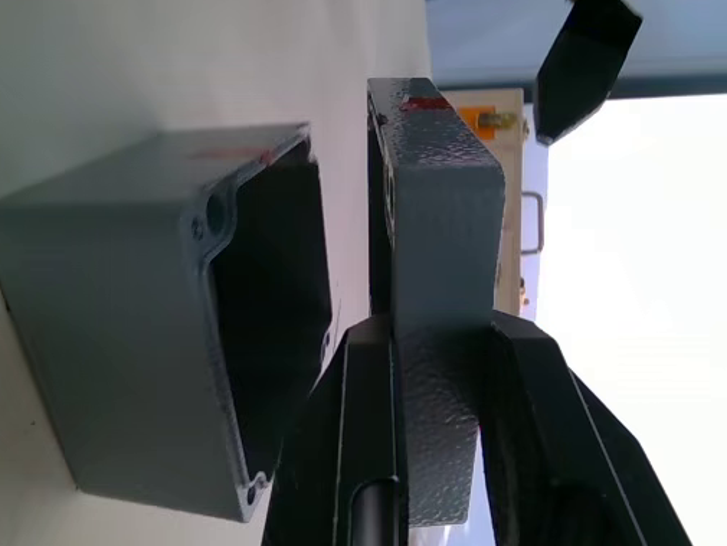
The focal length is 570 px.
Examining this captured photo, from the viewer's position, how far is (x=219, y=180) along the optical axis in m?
0.103

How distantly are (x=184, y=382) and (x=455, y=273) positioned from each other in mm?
54

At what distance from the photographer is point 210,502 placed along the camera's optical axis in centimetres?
11.3

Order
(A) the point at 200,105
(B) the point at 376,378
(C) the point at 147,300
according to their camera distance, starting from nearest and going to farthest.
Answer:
(B) the point at 376,378 < (C) the point at 147,300 < (A) the point at 200,105

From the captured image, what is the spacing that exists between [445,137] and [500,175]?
17mm

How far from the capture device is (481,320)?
85mm

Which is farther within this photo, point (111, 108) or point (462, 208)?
point (111, 108)

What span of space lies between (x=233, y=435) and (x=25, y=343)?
1.71 inches

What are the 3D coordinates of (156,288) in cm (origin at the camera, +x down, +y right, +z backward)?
(0.3, -3.5, -9.5)

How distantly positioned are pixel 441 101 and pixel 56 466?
4.36 inches

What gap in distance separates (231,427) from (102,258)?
3.9cm

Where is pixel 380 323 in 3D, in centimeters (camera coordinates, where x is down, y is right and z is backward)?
(0.8, 0.3, -9.3)

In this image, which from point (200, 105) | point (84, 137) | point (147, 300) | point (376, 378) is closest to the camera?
point (376, 378)

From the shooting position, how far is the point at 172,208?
9.2cm

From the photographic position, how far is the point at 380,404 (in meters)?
0.070

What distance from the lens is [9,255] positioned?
0.316ft

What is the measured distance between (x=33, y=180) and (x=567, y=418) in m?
0.104

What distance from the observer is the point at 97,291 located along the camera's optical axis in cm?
9.7

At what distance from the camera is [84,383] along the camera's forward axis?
0.349 ft

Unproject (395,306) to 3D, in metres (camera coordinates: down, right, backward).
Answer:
(0.005, 0.005, -0.085)

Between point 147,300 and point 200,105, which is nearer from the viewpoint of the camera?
point 147,300

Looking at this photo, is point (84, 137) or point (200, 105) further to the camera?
point (200, 105)

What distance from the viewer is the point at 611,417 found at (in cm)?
6.8
